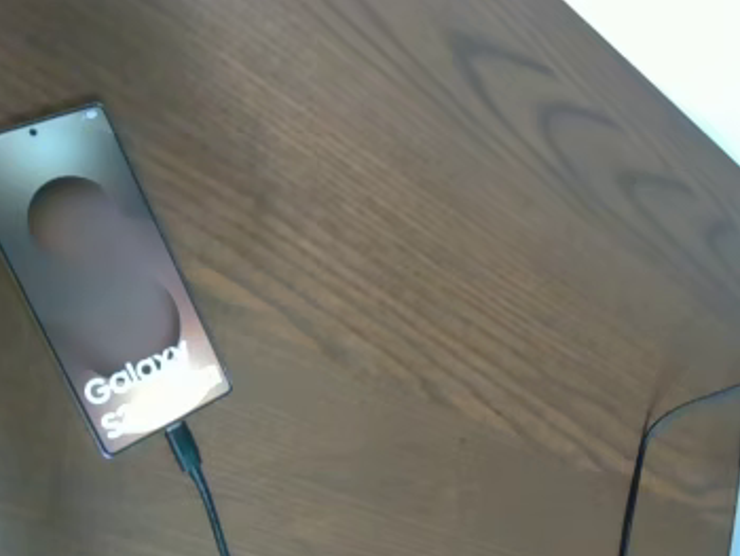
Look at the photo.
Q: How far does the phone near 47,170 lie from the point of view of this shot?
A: ~33.0cm
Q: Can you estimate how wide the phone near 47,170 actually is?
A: ~7.5cm
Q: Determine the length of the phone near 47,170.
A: ~16.1cm
